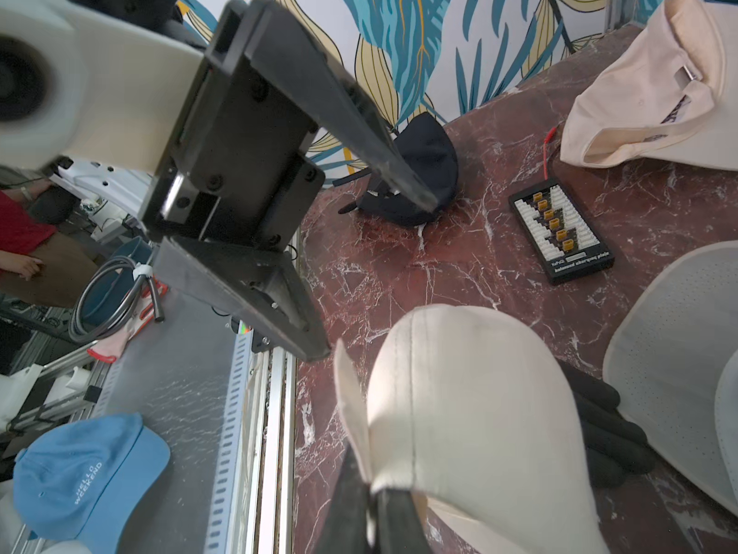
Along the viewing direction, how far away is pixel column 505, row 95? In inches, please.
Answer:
~23.8 in
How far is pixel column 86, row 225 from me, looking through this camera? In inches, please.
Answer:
~47.9 in
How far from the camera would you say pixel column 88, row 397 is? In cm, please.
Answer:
~68.1 cm
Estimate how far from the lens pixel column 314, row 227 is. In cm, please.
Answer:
~66.0 cm
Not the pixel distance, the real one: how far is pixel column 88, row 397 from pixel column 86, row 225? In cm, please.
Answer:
~85.2 cm
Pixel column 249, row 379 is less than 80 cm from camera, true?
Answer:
yep
